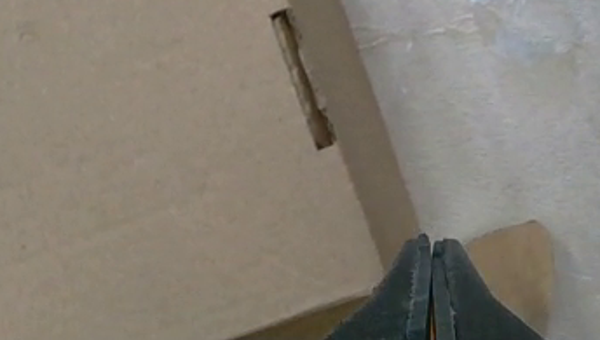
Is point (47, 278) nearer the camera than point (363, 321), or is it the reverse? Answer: point (363, 321)
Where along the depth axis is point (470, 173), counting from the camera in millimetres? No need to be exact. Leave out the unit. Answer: 200
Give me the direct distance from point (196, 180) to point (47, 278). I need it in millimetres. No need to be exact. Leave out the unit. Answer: 39
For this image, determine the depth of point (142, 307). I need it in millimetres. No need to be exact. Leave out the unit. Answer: 170
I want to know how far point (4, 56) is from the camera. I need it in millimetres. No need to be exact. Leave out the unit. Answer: 176
